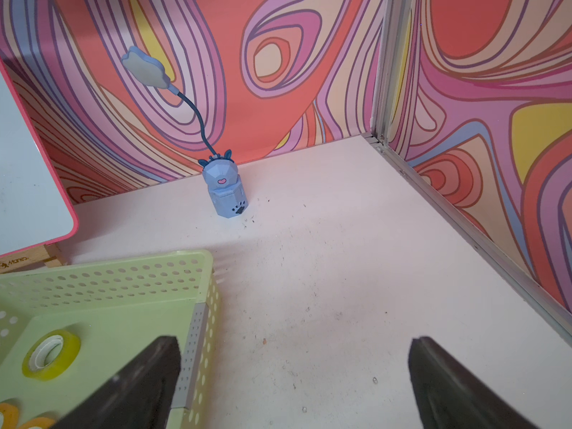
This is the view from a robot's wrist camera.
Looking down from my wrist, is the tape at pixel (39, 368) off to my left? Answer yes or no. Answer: Yes.
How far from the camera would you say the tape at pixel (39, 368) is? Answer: About 285 mm.
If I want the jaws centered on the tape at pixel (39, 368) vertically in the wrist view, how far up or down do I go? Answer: Down 193 mm.
